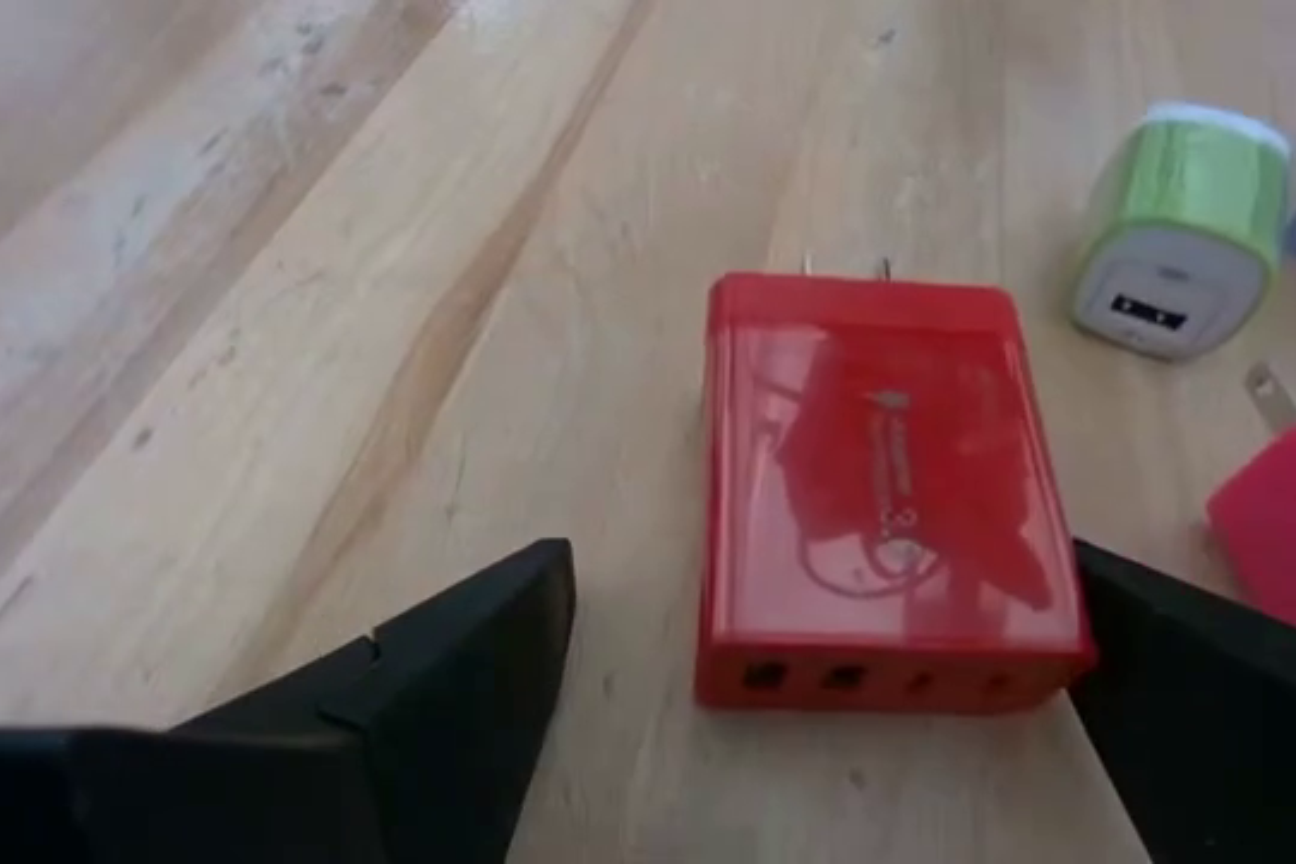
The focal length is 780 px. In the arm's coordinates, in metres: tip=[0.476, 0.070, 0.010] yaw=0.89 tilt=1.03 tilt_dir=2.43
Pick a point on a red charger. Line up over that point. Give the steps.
Red charger: at (889, 490)
Where the gripper would land: (804, 564)
Gap right in the picture ≈ 0.008 m
Gap up in the picture ≈ -0.001 m
Picture right, in the arm's axes = (cos(yaw), sin(yaw)) = (cos(0.89), sin(0.89)) = (0.629, 0.777)
Picture up, in the arm's axes = (-sin(yaw), cos(yaw)) = (-0.777, 0.629)
Move = gap right * picture right + gap up * picture up = 0.008 * (0.629, 0.777) + (-0.001) * (-0.777, 0.629) = (0.006, 0.006) m
Target = tip + move = (0.476, 0.070) + (0.006, 0.006) = (0.482, 0.076) m
Length of the move = sqrt(0.006^2 + 0.006^2) = 0.008 m
Lined up before the move (within 0.02 m)? 0.008 < 0.02, so yes
